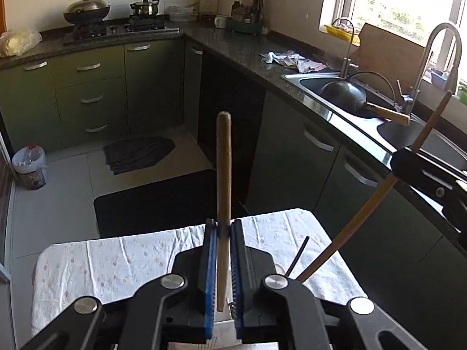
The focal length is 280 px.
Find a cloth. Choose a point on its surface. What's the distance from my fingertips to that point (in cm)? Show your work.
Where the fingertips would meet: at (221, 233), depth ≈ 13.1 cm
Cloth: at (138, 153), depth ≈ 185.6 cm
Ahead = object depth - fingertip depth = 185.6 - 13.1 = 172.5 cm
Right of the fingertips ≈ -57.9 cm
Down from the fingertips ≈ -8.7 cm
Distance = sqrt(ahead^2 + right^2 + down^2) = sqrt(172.5^2 + (-57.9)^2 + (-8.7)^2) = 182.2 cm
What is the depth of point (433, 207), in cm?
50.6
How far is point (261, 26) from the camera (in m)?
1.698
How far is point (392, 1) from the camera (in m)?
1.008
